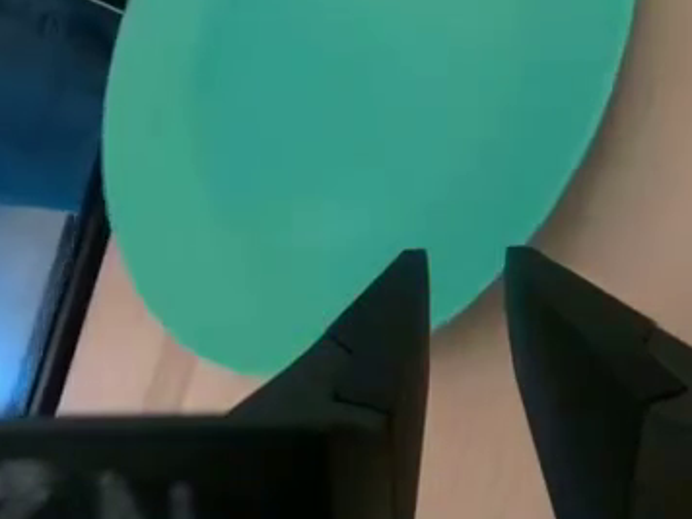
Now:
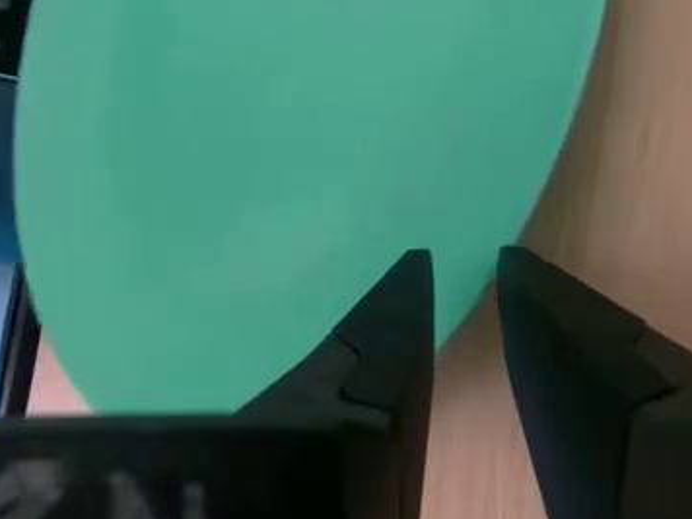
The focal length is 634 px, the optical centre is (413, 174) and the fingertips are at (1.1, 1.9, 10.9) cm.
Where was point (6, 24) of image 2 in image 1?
out of view
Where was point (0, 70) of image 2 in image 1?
[111, 3]
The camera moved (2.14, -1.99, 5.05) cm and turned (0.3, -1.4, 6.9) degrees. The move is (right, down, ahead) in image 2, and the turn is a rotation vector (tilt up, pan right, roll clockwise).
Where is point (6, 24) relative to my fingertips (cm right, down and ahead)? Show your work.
Match in image 1: out of view, so can't triangulate
Depth ≈ 25.3 cm
Right of the camera ≈ -16.4 cm
Down from the camera ≈ -6.0 cm
From the fingertips = (right, down, depth) − fingertips = (-16.4, -6.0, 25.3) − (1.1, 1.9, 10.9) = (-17.5, -7.9, 14.4) cm
Between the fingers? no
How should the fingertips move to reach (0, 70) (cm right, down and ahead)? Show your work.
Match in image 1: (111, 3)
Lens distortion: small
Corrected for the turn = (111, 3) rotated by (-0.3, 1.4, -6.9) degrees = (112, 45)
Disparity in x = 112 − 0 = 112 px
Pixels from centre = 112 − 413 = -301 px
Depth = (focal length × move right − pixels from centre × move ahead) ÷ disparity = (634 × 2.14 − (-301) × 5.05) ÷ 112 = (1356.76 − (-1520.05)) ÷ 112 = 2876.81 ÷ 112 = 25.7 cm
Right of the camera ≈ -16.9 cm
Down from the camera ≈ -4.2 cm
From the fingertips = (right, down, depth) − fingertips = (-16.9, -4.2, 25.7) − (1.1, 1.9, 10.9) = (-18.0, -6.1, 14.8) cm
Between the fingers? no
